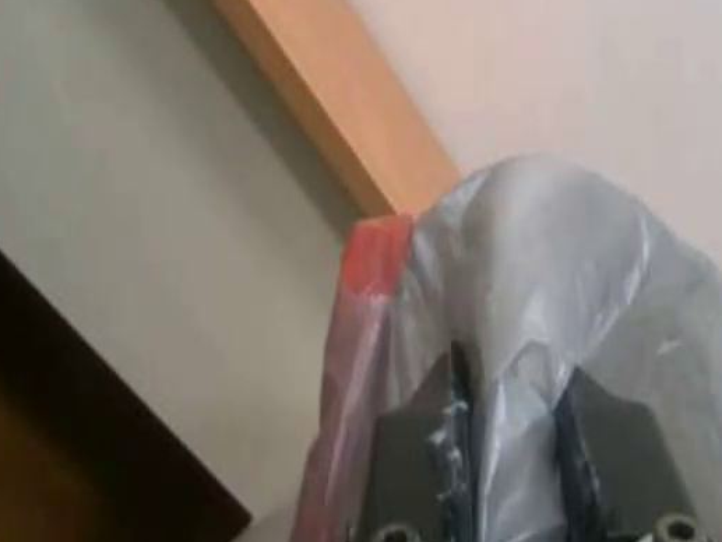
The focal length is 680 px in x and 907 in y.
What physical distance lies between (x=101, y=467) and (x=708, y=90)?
22.01 inches

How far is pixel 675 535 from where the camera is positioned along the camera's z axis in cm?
9.1

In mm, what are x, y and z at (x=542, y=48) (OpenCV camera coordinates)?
(114, -104, 425)

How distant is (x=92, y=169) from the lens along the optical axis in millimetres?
362

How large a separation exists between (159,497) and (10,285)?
0.204m

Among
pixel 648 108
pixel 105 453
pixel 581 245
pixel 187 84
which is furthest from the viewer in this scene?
pixel 105 453

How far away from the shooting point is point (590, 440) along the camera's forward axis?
0.112 m

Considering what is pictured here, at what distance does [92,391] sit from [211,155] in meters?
0.405

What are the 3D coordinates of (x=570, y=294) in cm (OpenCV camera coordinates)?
(4.6, 0.4, 14.7)

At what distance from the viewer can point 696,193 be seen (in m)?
0.444

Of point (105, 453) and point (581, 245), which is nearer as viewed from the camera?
point (581, 245)

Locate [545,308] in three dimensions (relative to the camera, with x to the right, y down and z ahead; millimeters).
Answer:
(39, 6, 140)

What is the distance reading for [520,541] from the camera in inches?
4.52

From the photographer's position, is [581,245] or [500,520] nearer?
[500,520]

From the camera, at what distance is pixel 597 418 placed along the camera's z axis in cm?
11.7

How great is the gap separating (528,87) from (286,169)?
16.8cm

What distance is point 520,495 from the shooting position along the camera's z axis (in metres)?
0.119

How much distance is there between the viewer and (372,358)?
0.163m

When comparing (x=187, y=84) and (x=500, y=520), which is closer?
(x=500, y=520)

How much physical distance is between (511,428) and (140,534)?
1.921 ft

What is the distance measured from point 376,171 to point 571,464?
0.820 feet

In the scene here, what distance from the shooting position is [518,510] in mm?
117

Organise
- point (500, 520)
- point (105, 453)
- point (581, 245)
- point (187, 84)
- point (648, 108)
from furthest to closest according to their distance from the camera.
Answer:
point (105, 453) > point (648, 108) > point (187, 84) > point (581, 245) > point (500, 520)
